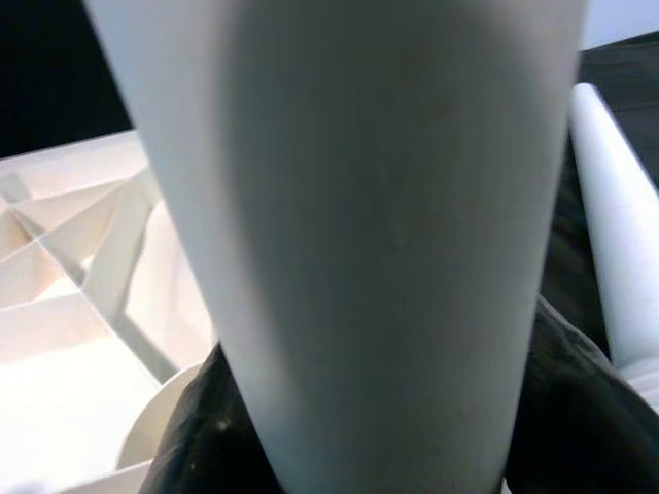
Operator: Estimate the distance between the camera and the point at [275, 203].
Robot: 0.045 metres
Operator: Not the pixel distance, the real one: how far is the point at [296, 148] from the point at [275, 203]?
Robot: 0.006 metres
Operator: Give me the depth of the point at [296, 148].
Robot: 0.042 metres
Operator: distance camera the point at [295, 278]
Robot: 0.048 metres
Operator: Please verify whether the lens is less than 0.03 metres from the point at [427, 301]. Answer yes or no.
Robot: no
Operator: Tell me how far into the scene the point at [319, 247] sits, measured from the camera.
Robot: 0.046 metres
